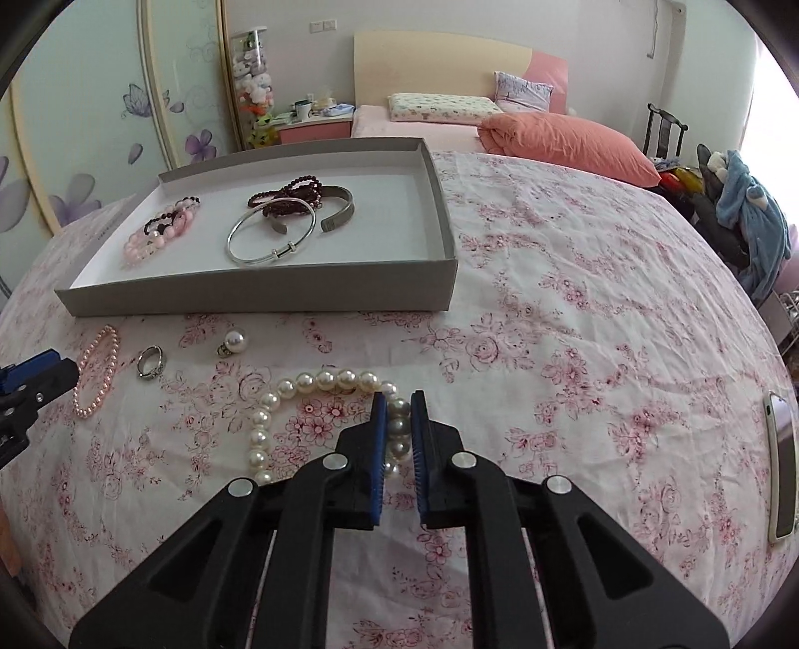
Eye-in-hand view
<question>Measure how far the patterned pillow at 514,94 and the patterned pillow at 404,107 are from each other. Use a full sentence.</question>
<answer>Measured in 3D, the distance from the patterned pillow at 514,94 to the patterned pillow at 404,107 is 791 mm.</answer>
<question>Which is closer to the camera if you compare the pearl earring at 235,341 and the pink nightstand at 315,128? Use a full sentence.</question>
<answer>Of the two, the pearl earring at 235,341 and the pink nightstand at 315,128, the one nearest the camera is the pearl earring.</answer>
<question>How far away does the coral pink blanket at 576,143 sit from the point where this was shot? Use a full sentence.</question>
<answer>Along the camera's viewing axis, the coral pink blanket at 576,143 is 824 mm out.</answer>
